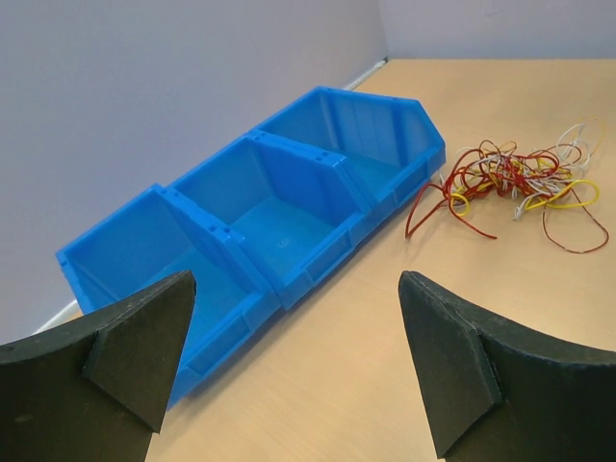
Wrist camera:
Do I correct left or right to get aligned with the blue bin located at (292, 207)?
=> Left for the blue bin located at (292, 207).
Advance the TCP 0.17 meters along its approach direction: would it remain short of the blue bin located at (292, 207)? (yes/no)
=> yes
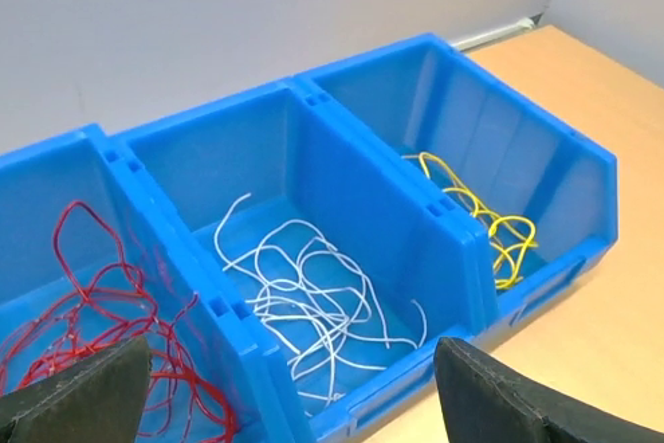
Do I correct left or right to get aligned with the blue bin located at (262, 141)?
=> Left for the blue bin located at (262, 141).
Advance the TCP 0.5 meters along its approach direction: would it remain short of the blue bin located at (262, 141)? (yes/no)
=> no
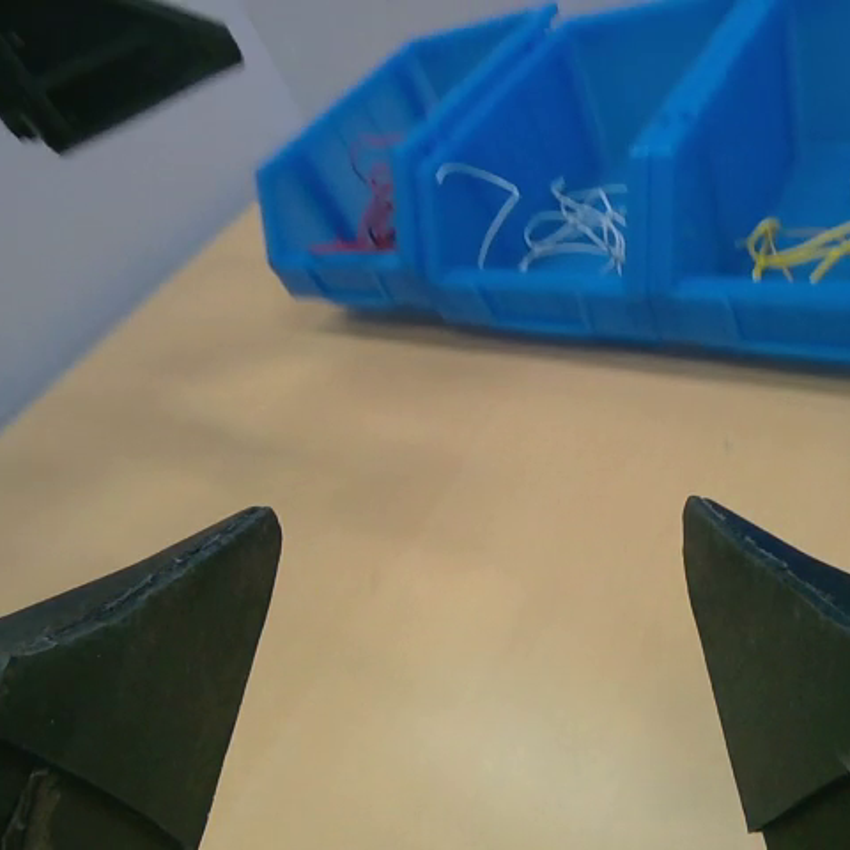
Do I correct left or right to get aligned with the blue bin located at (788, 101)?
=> Right for the blue bin located at (788, 101).
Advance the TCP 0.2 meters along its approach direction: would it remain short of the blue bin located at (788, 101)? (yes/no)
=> yes
